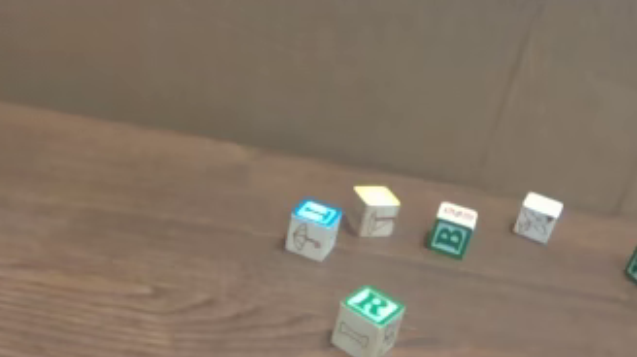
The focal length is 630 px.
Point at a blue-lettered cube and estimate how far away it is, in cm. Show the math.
Pixel: (313, 218)
Endpoints: (306, 257), (319, 203)
Apparent size = √((319 - 306)² + (257 - 203)²) = 56 px
Real size ≈ 4.1 cm
Distance = focal length · real size / apparent size = 630 · 4.1 / 56 = 46.1 cm
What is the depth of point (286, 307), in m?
0.41
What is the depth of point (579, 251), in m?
0.55
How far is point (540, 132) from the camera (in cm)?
59.5
